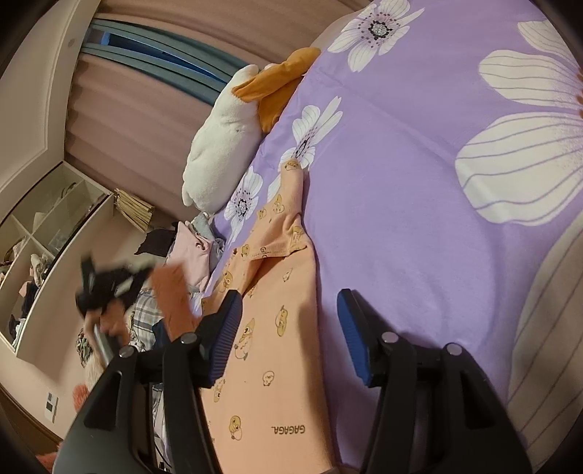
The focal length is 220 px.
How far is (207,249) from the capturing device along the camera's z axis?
69.9 centimetres

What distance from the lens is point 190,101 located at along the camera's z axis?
1132 millimetres

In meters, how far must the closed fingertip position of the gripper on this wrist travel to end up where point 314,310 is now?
0.02

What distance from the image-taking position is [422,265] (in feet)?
0.28

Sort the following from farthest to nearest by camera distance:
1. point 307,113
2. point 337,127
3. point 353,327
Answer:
point 307,113, point 337,127, point 353,327

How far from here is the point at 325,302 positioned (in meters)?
0.14

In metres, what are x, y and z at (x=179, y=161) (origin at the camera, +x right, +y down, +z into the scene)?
(-0.848, -0.573, 1.450)

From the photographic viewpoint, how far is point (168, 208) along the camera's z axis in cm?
172.6

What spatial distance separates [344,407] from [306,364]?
38 mm

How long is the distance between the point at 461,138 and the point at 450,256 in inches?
2.75

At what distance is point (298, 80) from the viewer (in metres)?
0.48

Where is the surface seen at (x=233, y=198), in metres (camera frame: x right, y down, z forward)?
(-0.188, -0.124, 0.679)

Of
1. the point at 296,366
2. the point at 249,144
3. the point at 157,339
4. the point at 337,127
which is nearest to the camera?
the point at 296,366

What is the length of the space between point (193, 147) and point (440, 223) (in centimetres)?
68.8

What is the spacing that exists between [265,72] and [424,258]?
0.57 metres

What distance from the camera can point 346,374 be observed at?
0.303ft

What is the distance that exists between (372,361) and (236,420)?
0.521 feet

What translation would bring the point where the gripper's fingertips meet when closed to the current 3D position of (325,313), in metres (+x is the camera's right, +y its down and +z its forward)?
(0.019, 0.009, 0.002)

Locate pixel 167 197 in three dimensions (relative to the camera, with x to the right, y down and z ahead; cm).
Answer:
(-105.6, -34.8, 165.2)

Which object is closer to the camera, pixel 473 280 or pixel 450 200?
pixel 473 280

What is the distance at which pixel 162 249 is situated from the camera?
148.3cm

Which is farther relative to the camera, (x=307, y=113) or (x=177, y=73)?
(x=177, y=73)

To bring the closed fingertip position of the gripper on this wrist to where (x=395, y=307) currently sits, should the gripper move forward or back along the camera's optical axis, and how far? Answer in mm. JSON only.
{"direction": "back", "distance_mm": 40}

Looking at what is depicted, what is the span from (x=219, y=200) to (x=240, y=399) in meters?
0.65

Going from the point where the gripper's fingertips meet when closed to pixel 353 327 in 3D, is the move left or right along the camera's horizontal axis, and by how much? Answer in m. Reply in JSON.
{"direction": "right", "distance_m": 0.024}

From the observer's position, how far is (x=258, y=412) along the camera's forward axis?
0.410 ft
